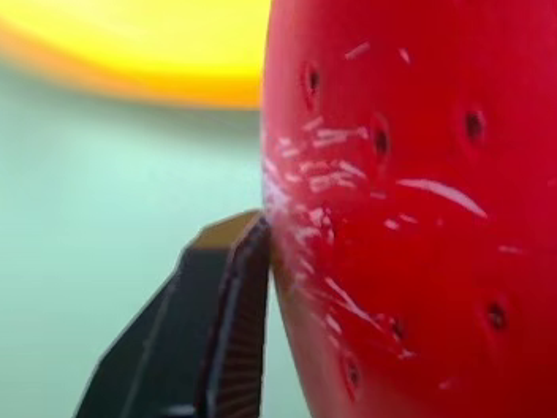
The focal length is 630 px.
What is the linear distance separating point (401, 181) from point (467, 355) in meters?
0.019

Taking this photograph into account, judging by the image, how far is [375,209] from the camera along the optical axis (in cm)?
7.1

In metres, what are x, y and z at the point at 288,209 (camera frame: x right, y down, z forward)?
(0.002, 0.000, 0.090)

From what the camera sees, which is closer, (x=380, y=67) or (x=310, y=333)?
(x=380, y=67)

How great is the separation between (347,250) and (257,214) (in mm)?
26

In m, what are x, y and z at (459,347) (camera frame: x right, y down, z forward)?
(0.018, 0.014, 0.063)

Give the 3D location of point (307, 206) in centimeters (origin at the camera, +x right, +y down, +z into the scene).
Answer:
(0.4, 0.0, 8.5)

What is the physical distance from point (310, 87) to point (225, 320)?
0.102ft

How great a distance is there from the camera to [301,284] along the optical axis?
89 millimetres

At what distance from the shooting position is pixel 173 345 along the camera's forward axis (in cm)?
6.8

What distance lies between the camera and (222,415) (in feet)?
0.216

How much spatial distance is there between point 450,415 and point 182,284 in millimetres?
34

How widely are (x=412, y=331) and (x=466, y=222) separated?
1.5cm

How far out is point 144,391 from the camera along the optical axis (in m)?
0.064

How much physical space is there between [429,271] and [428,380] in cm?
1.3

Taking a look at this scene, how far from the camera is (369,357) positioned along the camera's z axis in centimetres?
7.6

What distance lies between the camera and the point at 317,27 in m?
0.077

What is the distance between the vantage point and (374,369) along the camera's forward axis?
0.076 m

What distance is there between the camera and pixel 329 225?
8.0 cm
